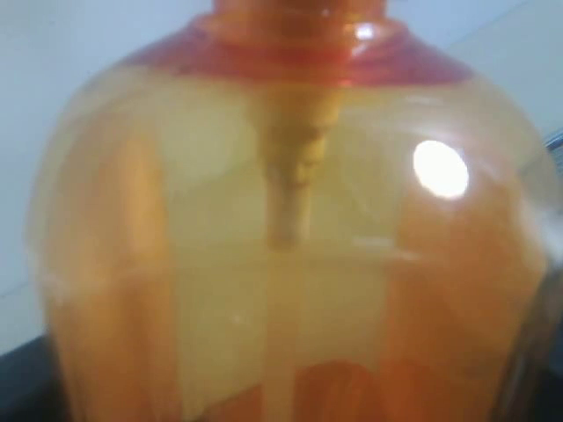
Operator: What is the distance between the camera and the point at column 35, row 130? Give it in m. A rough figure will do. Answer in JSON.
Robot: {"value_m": 0.46}
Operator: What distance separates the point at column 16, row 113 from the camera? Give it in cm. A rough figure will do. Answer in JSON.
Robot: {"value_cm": 45}
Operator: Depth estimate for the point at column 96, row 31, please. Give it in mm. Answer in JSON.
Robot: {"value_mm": 426}
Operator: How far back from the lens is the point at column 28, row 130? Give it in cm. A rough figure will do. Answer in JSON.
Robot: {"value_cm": 46}
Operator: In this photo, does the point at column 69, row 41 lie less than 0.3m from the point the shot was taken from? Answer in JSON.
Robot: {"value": false}
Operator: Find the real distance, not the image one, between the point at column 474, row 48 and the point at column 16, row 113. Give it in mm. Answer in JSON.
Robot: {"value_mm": 508}
